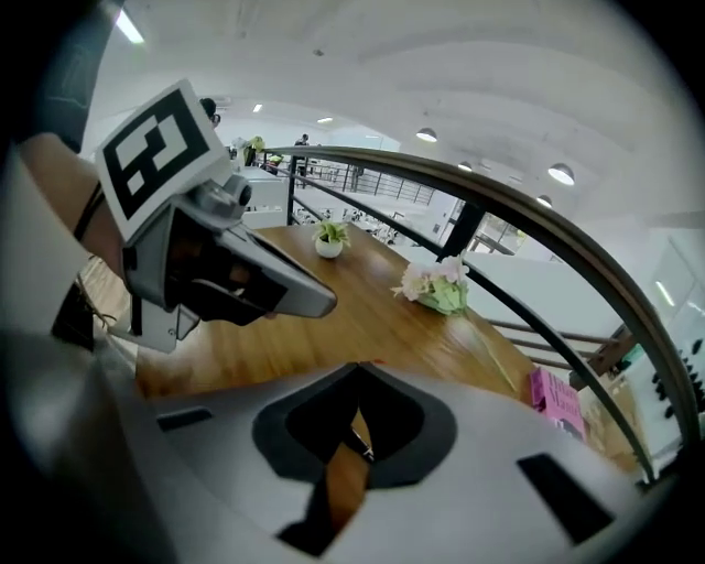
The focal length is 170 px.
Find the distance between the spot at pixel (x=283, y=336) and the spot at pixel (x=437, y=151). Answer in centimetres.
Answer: 622.1 cm
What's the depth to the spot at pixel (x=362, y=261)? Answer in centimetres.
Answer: 40.9 cm
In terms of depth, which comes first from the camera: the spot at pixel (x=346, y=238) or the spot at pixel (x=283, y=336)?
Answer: the spot at pixel (x=283, y=336)
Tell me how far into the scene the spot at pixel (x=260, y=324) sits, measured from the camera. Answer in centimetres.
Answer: 20.8 cm
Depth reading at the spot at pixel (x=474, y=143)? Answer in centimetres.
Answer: 327.9 cm
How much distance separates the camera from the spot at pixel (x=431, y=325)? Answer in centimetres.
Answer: 28.5 cm
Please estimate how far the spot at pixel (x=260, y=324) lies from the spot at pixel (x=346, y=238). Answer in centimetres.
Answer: 24.2 cm
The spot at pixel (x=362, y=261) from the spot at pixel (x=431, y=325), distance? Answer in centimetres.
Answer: 21.8 cm
